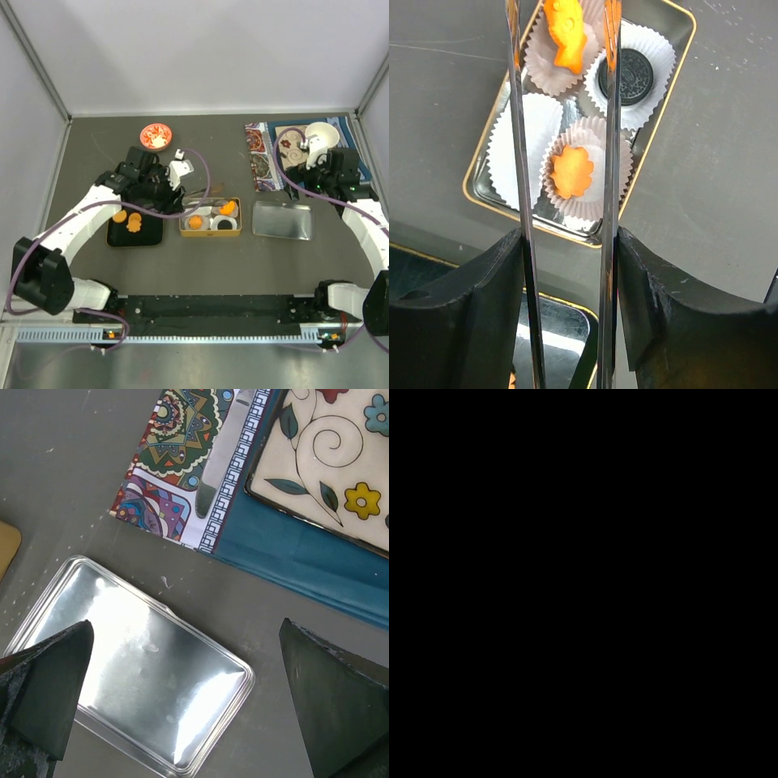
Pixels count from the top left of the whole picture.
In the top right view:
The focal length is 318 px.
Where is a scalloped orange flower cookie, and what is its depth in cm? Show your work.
Position in the image: (571, 172)
Opposite edges: (569, 198), (573, 148)
Size in the image = sqrt((573 - 569)**2 + (198 - 148)**2) = 50 px
True size ~ 4.1 cm
Distance from the camera = focal length * true size / size in the image = 318 * 4.1 / 50 = 26.1 cm
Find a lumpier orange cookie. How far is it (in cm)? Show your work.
Position in the image: (567, 41)
Opposite edges: (551, 38), (585, 33)
Size in the image = sqrt((585 - 551)**2 + (38 - 33)**2) = 34 px
True size ~ 2.7 cm
Distance from the camera = focal length * true size / size in the image = 318 * 2.7 / 34 = 25.3 cm
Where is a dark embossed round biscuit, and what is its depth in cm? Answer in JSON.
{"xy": [624, 74], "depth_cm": 26.0}
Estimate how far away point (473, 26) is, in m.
0.263
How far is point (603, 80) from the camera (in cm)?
25.9
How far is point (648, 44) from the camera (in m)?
0.259
